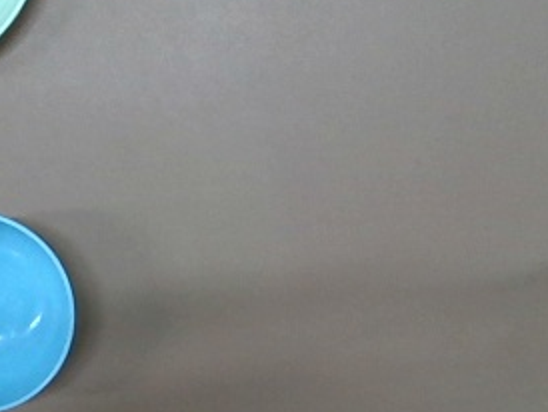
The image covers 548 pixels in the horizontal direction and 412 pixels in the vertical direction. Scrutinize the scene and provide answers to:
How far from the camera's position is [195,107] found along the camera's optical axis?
0.537m

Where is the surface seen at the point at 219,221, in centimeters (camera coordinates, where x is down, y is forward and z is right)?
(1.1, 54.6, -4.0)

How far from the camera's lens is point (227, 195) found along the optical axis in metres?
0.545

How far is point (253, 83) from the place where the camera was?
540 mm

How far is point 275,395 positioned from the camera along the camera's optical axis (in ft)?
1.842

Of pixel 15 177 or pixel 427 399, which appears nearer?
pixel 15 177

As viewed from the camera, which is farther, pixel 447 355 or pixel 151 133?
pixel 447 355

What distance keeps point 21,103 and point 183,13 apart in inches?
5.02

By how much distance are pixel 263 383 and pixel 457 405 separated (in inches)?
5.57

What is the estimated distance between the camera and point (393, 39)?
0.550m

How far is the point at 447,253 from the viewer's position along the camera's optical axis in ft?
1.862

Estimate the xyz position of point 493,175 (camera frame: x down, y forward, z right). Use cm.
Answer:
(-2.1, 56.7, 15.0)

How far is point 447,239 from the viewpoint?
567mm

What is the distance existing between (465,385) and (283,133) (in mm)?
224

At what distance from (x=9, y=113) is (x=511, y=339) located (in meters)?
0.390

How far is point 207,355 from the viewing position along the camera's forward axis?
553 millimetres

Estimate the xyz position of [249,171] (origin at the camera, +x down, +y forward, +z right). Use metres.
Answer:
(-0.024, 0.545, -0.019)

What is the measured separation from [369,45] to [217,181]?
13.9 centimetres

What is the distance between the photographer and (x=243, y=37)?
1.761ft

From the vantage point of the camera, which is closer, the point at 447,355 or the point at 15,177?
the point at 15,177

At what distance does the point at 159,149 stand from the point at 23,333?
0.522 ft
